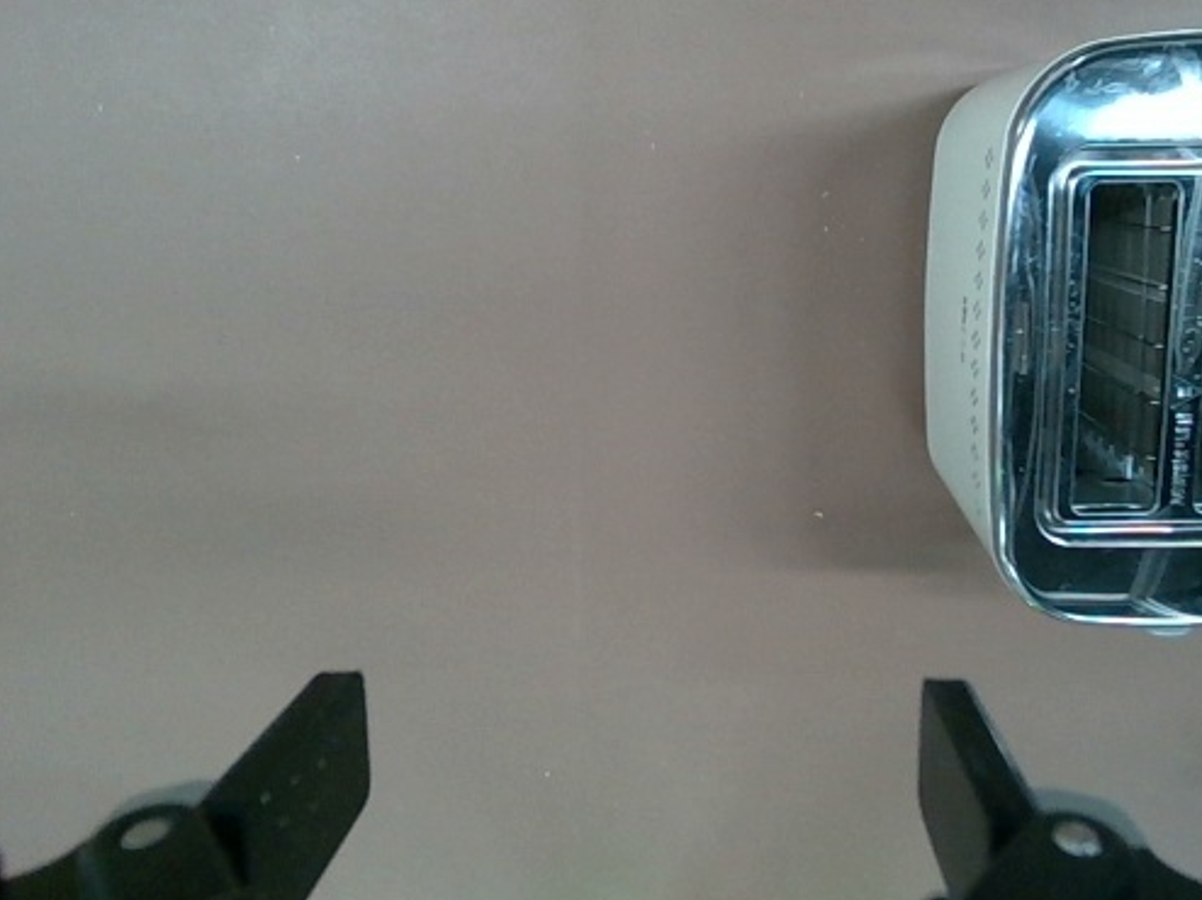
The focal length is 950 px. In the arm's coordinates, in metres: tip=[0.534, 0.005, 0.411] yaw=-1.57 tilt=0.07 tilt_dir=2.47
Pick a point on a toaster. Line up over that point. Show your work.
Toaster: pixel (1159, 205)
Spot straight below the gripper: (720, 337)
Gap right in the picture ≈ 0.186 m
Gap up in the picture ≈ 0.080 m
Picture right, in the arm's axes = (cos(yaw), sin(yaw)) = (cos(-1.57), sin(-1.57)) = (0.001, -1.000)
Picture up, in the arm's axes = (-sin(yaw), cos(yaw)) = (1.000, 0.001)
Move = gap right × picture right + gap up × picture up = 0.186 × (0.001, -1.000) + 0.080 × (1.000, 0.001) = (0.080, -0.186) m
Target = tip + move = (0.534, 0.005) + (0.080, -0.186) = (0.614, -0.181) m
Length of the move = √(0.080² + (-0.186)²) = 0.202 m
Lined up before moving (within 0.02 m)? 0.202 ≥ 0.02, so no
